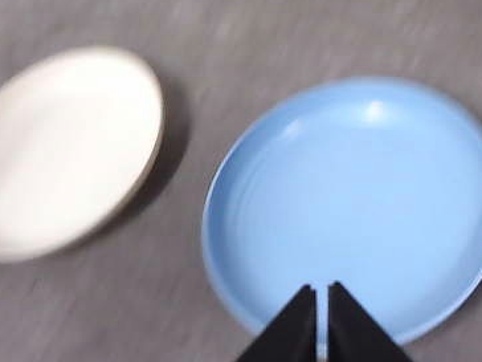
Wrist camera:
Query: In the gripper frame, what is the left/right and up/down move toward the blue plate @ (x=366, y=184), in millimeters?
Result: right: 32 mm; down: 94 mm
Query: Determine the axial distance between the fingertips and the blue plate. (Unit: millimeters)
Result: 277 mm
